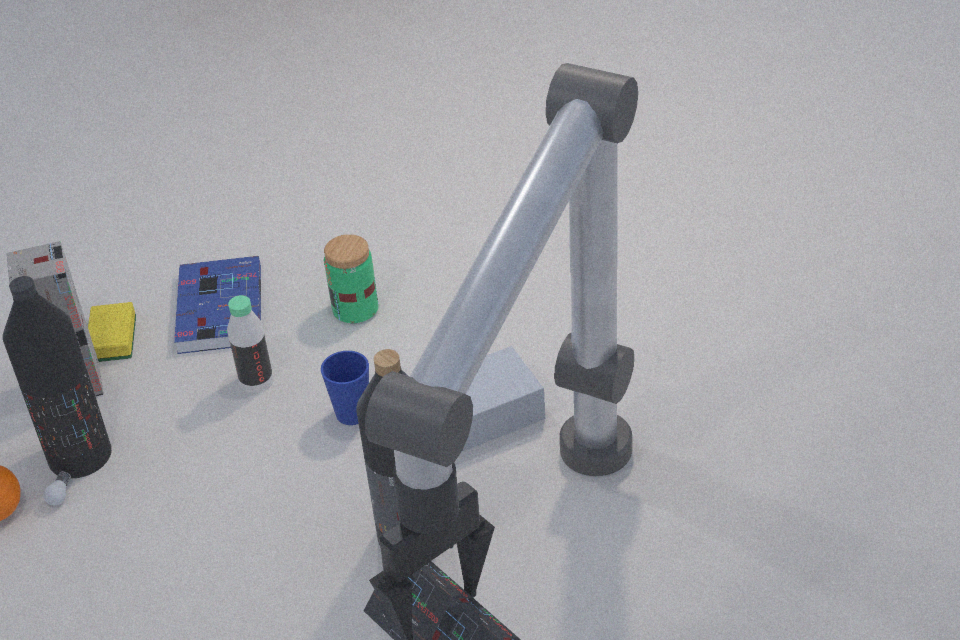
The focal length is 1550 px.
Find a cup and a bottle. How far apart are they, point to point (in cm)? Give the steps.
Cup: at (345, 383), depth ≈ 208.2 cm
Bottle: at (55, 383), depth ≈ 199.2 cm
Offset in the image plane ≈ 36.5 cm
Depth offset = 208.2 − 199.2 = 9.0 cm
Straight-line distance = √(offset in the image plane² + depth offset²) = √(36.5² + 9.0²) = 37.6 cm
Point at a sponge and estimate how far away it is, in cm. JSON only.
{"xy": [112, 330], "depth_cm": 228.4}
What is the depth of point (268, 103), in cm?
275.9
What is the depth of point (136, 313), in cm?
235.5
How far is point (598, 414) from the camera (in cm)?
199.6
